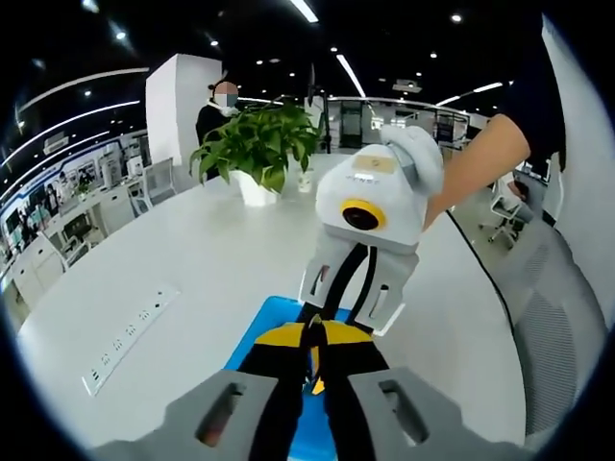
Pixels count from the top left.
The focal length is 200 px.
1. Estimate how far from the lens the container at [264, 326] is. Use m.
~0.215 metres.
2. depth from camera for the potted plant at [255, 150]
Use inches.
~19.4 inches.
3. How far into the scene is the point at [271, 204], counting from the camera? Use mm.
~652 millimetres.
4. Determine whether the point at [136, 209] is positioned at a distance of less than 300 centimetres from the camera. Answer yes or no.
Yes.
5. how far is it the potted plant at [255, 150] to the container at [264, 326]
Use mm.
~438 millimetres.
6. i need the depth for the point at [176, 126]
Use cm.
~211.6 centimetres.
